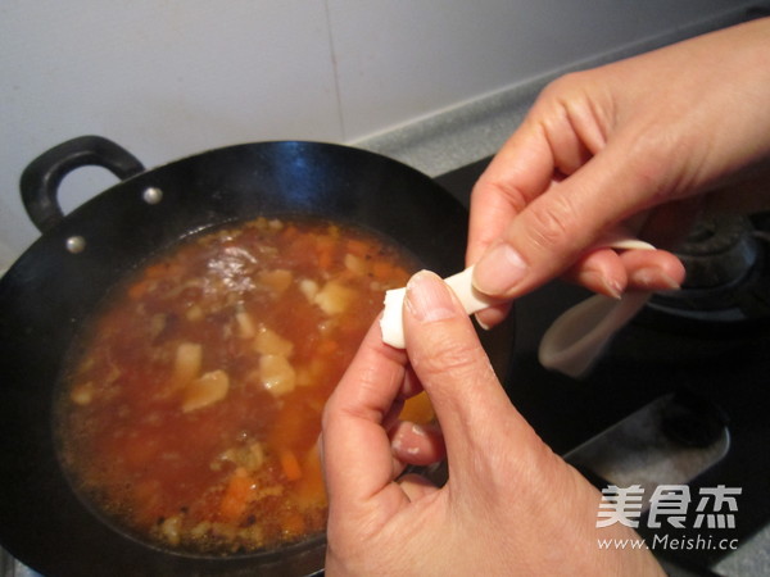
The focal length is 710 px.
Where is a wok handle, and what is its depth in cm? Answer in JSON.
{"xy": [63, 166], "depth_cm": 44.7}
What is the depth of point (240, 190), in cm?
54.1
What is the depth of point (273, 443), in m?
0.434
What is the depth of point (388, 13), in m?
0.550
